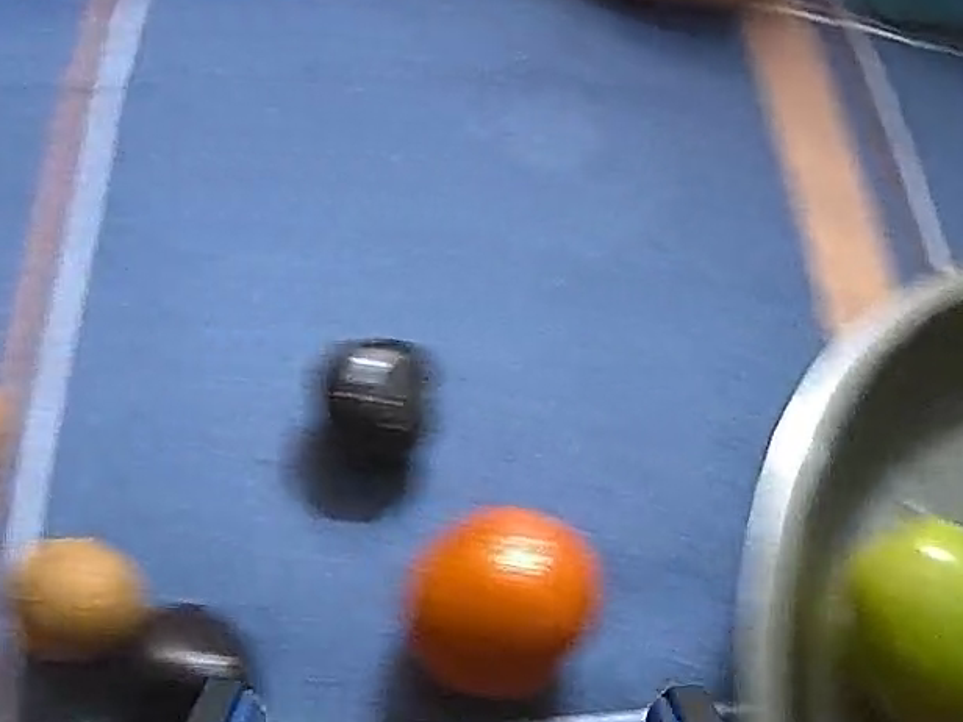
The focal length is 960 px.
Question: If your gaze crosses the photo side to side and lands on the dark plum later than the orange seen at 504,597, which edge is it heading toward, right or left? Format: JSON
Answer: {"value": "left"}

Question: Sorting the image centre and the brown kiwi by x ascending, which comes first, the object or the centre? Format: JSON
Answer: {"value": "the object"}

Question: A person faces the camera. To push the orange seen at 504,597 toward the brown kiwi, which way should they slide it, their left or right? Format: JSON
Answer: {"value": "right"}

